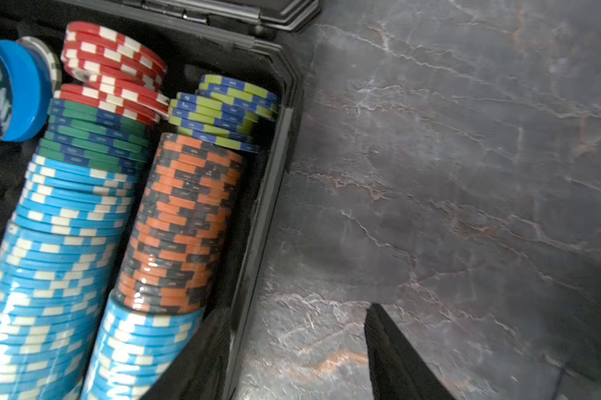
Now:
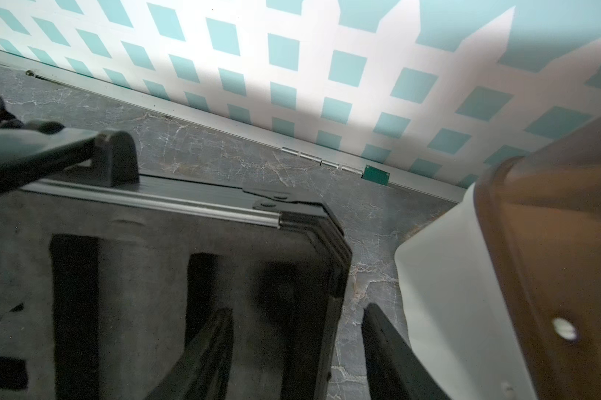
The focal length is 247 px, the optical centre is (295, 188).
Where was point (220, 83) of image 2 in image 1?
out of view
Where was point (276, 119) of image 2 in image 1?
out of view
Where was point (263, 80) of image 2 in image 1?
out of view
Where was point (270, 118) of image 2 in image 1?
out of view
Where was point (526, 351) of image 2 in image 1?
out of view
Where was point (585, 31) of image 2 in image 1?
out of view
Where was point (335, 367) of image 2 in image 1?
[525, 220]
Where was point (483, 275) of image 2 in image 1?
out of view
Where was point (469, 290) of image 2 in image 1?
out of view
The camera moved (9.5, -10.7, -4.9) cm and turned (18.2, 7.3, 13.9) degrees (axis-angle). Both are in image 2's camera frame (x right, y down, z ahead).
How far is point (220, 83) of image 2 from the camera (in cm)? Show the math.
Same point in image 1: out of view, so can't triangulate
Estimated depth ≈ 28.9 cm
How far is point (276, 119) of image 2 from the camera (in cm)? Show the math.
Same point in image 1: out of view, so can't triangulate
Estimated depth ≈ 31.0 cm
